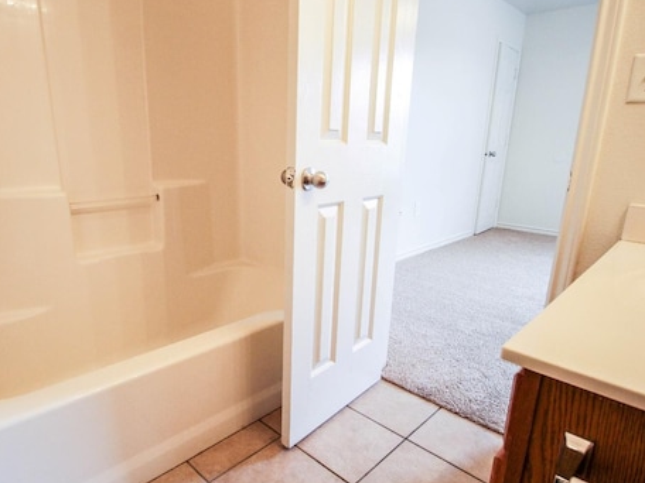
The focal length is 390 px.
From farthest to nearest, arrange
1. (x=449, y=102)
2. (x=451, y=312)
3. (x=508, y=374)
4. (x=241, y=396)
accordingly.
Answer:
(x=449, y=102)
(x=451, y=312)
(x=508, y=374)
(x=241, y=396)

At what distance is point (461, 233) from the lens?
4331mm

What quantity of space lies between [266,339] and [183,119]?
1.14 m

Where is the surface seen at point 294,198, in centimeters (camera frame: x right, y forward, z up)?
(-8, 111, 12)

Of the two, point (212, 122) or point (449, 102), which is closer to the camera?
point (212, 122)

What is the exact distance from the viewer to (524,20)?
443cm

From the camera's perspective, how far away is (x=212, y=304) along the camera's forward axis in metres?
1.98

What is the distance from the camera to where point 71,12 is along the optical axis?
1.43m

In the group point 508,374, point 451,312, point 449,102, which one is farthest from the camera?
point 449,102

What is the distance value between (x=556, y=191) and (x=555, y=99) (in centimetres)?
97

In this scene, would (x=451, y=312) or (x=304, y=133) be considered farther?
(x=451, y=312)

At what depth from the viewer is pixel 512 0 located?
3.99 m

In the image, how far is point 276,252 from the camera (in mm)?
1997

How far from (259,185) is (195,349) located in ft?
3.36

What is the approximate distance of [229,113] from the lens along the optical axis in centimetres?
198

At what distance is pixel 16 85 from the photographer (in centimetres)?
134

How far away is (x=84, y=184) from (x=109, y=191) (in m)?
0.11

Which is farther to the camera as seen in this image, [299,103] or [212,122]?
[212,122]

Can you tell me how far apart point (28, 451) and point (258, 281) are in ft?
3.98

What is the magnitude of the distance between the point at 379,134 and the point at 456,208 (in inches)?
116

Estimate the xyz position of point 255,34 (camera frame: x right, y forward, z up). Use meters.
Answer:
(-0.33, 1.86, 0.99)

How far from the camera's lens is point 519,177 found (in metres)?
4.76

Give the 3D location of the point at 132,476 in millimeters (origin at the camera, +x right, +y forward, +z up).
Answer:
(-564, 1097, -697)
